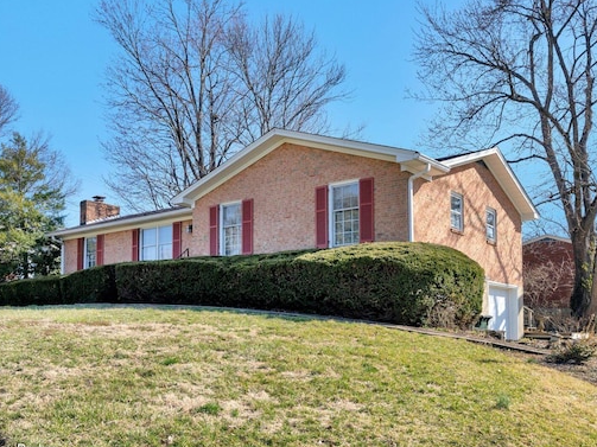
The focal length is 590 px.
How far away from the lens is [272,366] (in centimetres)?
691

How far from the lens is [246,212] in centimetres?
1788

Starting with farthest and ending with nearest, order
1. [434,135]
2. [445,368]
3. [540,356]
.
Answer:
[434,135] → [540,356] → [445,368]

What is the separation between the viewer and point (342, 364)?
716cm

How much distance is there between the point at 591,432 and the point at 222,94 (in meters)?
27.6

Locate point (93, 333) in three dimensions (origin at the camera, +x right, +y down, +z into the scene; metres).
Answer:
(-2.85, 1.53, 8.19)

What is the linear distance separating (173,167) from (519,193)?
18804 mm

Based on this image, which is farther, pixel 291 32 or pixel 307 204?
pixel 291 32

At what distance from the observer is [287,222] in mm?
16723

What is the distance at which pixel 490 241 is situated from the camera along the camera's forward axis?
18563 mm

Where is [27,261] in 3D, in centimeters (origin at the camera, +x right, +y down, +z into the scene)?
(-1212, 170, 2645)

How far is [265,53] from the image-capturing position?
104 ft

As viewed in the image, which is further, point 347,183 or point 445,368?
point 347,183

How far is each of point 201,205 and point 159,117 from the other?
13.4 meters

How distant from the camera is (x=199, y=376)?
6.37m

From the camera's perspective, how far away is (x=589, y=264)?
71.0 feet

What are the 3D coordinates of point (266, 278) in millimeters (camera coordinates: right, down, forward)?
(-711, 1214, 13066)

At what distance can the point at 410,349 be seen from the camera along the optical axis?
8.44 metres

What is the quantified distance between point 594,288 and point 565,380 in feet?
48.0

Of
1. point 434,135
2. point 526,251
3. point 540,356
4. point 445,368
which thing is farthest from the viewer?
point 526,251

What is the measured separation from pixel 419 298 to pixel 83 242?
1860 cm

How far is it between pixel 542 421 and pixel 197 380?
11.9ft

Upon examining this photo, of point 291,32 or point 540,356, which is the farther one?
point 291,32
